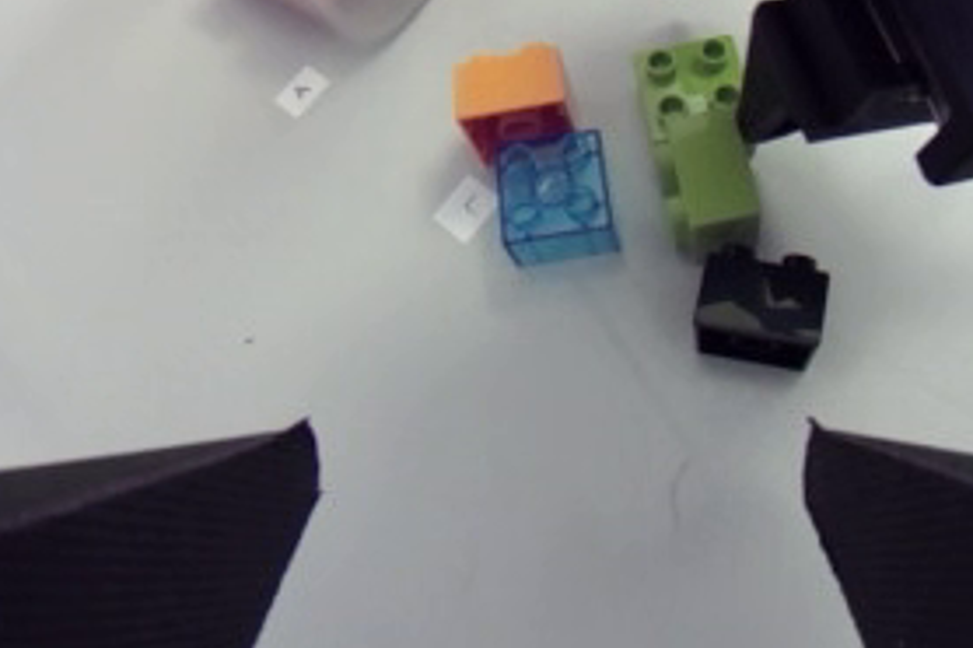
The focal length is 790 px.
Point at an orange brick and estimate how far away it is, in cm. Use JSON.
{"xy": [509, 89], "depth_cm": 22.2}
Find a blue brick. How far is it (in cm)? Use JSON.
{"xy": [558, 215], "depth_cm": 21.9}
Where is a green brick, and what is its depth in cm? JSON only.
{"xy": [687, 75], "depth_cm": 22.6}
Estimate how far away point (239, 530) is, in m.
0.081
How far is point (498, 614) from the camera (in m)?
0.202
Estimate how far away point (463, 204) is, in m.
0.247
